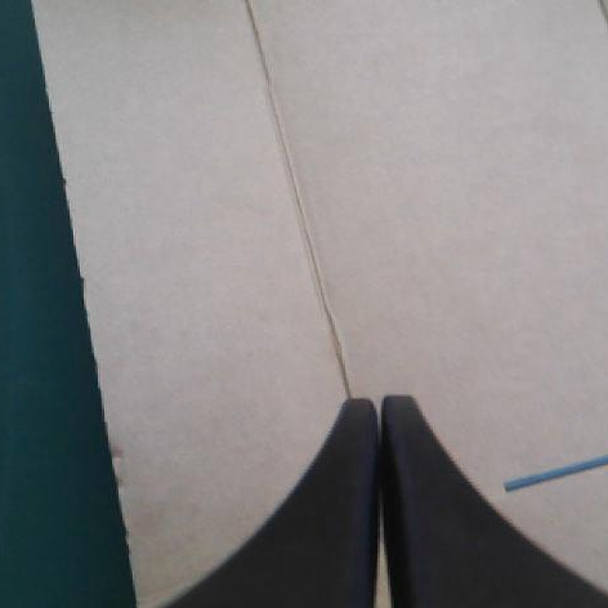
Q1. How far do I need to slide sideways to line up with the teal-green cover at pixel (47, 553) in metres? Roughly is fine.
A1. left 0.14 meters

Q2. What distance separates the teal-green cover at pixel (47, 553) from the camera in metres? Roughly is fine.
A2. approx. 0.28 meters

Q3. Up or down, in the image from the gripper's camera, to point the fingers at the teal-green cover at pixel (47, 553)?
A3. down

